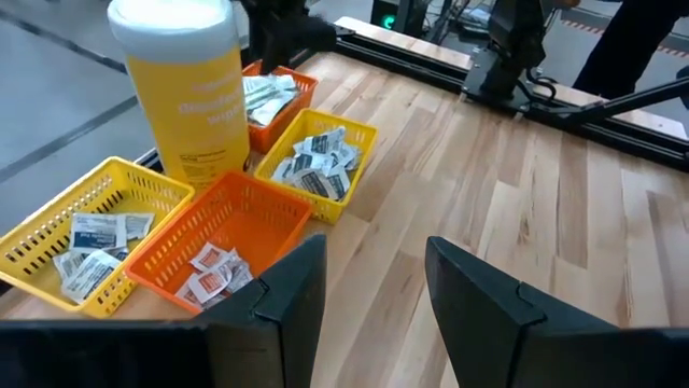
<question>How much is the distance from pixel (659, 231) to pixel (34, 178)? I need it in centimeters.</question>
<answer>203.2</answer>
<question>Quick check: how far is pixel (248, 213) from pixel (247, 147)? I need it in centimeters.</question>
<answer>8.2</answer>
<question>What is the distance between the camera and pixel (248, 213)? I need it in centimeters.</question>
<answer>42.2</answer>
<question>What's the distance between pixel (43, 92) and pixel (481, 237)? I need it in centimeters.</question>
<answer>239.5</answer>
<question>Report the depth value at pixel (481, 237). I need it in centimeters.</question>
<answer>44.6</answer>
